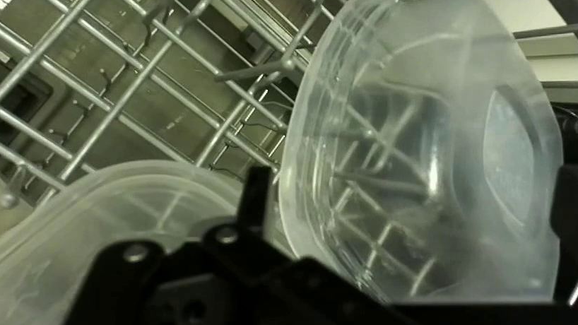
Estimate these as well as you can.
Please estimate how far the spot at (150, 253) lies from the spot at (13, 249).
A. 3 centimeters
B. 12 centimeters
C. 6 centimeters
B.
which is deeper the spot at (171, 241) or the spot at (268, 256)
A. the spot at (171, 241)
B. the spot at (268, 256)
A.
What's the distance from my viewpoint to the spot at (80, 251)?
A. 37 centimeters
B. 11 centimeters
C. 20 centimeters
D. 6 centimeters
C.
Who is nearer to the camera, the spot at (13, 249) or the spot at (178, 293)?
A. the spot at (178, 293)
B. the spot at (13, 249)
A.
Please tell me the depth of the spot at (106, 306) as seen from the camera.
A. 6 centimeters
B. 10 centimeters
B.
What's the depth to the spot at (150, 253)?
A. 21 centimeters
B. 3 centimeters
C. 11 centimeters
D. 6 centimeters
C.
What's the length of the vector from the spot at (268, 256) to the spot at (80, 251)?
A. 12 centimeters
B. 23 centimeters
A.
